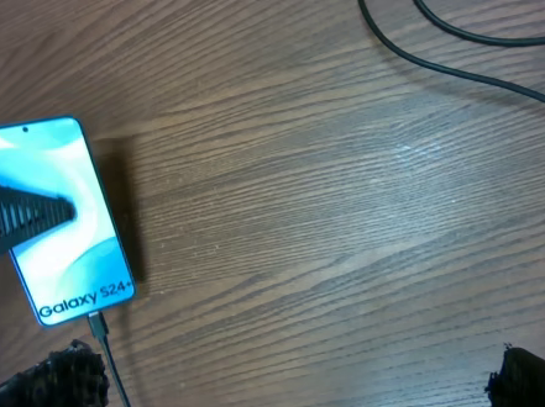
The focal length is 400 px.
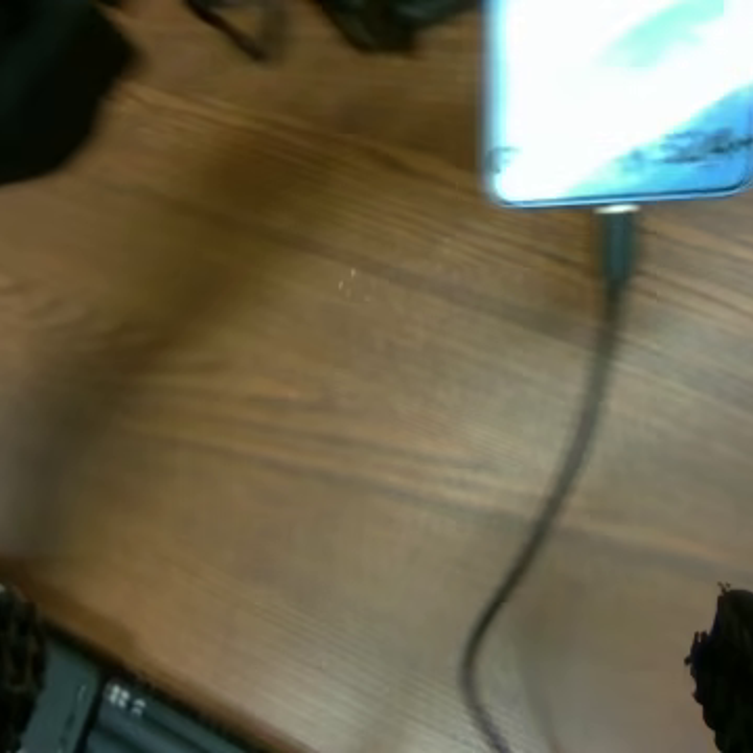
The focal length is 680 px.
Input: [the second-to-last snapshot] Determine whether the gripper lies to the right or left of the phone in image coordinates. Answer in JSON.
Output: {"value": "right"}
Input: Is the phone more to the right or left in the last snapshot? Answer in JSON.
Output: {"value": "right"}
